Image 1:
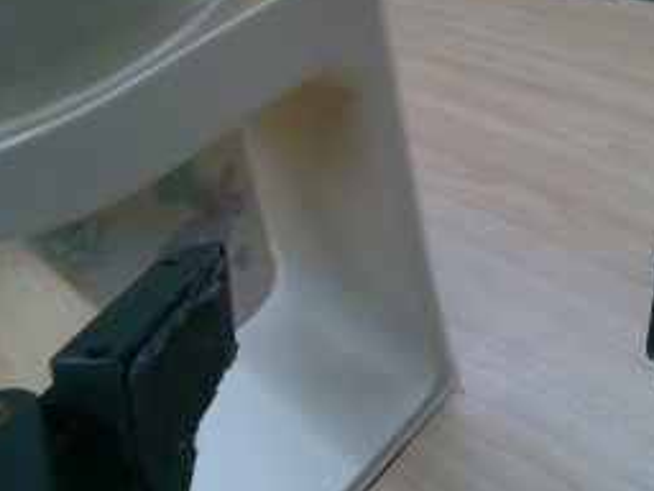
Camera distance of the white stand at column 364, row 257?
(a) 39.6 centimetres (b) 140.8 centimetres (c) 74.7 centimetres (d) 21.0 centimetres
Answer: d
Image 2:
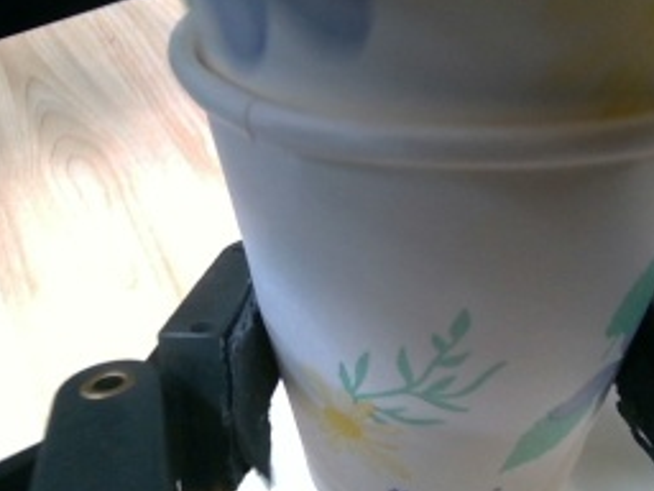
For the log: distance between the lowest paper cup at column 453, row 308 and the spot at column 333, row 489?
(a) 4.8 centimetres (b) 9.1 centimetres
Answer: a
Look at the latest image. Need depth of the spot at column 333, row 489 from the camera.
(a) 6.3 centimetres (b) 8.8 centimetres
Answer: b
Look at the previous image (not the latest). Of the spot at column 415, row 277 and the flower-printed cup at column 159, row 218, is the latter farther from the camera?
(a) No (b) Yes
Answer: a
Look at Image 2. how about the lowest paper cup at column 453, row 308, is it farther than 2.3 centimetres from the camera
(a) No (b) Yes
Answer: b
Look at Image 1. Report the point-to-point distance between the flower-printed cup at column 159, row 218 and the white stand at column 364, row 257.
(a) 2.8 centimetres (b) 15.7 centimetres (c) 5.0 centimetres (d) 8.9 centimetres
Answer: d
